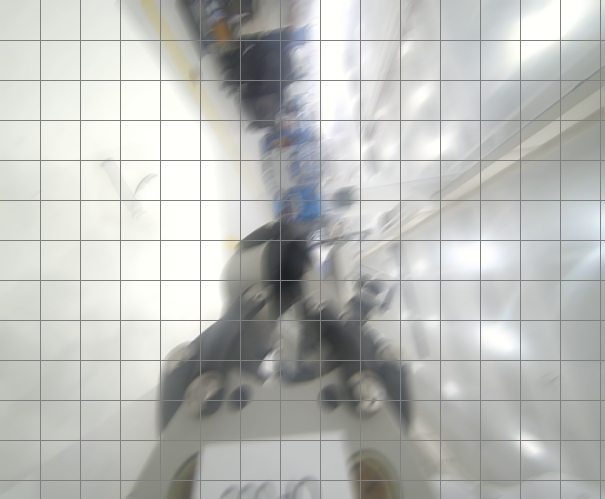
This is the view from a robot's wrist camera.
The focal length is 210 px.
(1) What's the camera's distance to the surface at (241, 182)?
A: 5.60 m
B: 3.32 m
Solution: B
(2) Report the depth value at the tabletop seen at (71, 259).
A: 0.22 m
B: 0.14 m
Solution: A
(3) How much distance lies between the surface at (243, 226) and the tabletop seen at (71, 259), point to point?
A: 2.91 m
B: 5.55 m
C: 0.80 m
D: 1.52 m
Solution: A
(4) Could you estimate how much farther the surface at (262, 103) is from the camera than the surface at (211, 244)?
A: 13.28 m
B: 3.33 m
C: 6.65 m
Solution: B
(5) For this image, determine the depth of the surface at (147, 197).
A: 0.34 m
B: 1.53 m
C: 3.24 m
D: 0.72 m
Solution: A
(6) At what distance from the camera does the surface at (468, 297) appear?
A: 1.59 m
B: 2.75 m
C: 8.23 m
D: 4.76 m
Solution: D
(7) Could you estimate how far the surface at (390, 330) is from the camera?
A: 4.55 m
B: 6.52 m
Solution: B
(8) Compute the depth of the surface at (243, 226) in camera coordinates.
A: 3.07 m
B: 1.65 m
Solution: A
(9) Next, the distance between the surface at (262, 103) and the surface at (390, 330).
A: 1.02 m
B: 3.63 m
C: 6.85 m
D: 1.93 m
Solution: C
